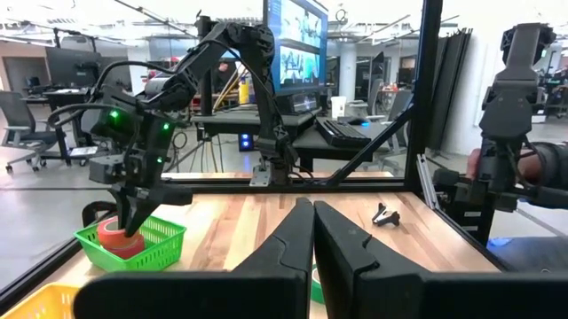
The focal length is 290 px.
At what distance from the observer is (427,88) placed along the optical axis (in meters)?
0.689

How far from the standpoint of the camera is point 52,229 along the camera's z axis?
2158mm

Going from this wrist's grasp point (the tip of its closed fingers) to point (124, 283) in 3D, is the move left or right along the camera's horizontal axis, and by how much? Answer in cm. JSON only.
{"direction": "left", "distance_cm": 3.0}

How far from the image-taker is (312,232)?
8.1 centimetres

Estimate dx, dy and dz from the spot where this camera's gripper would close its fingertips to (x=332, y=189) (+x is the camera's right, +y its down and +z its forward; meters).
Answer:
(0.111, 0.053, 0.649)

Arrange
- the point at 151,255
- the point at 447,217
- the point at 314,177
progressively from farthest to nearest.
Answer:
the point at 314,177 → the point at 447,217 → the point at 151,255

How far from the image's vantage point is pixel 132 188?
442mm

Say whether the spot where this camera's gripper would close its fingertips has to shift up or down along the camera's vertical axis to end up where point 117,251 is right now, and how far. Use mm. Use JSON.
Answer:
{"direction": "down", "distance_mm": 123}

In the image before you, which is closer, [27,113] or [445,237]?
[445,237]

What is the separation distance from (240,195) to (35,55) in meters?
4.497

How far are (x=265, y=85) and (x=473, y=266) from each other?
1.729 feet

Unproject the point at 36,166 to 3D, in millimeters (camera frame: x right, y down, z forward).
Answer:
(-3012, 49, 3425)

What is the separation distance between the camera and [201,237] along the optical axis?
56.0 cm

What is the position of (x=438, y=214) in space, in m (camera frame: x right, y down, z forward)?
(0.337, 0.117, 0.631)

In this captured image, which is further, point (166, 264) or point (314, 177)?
point (314, 177)

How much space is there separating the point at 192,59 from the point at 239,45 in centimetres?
14.7

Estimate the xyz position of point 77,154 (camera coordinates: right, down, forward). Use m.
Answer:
(-2.514, -0.090, 3.422)

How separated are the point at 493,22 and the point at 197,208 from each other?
4277 mm

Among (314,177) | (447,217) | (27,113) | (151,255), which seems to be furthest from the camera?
(27,113)

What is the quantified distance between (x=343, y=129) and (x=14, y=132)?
4.065 m

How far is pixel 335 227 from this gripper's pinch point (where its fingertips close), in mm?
29

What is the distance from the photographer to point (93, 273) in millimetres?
455

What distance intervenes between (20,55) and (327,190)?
4.705m

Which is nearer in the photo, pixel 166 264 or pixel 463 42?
pixel 166 264

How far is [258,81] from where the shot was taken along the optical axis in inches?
25.53

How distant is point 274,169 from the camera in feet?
2.504

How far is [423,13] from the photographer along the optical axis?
0.632 metres
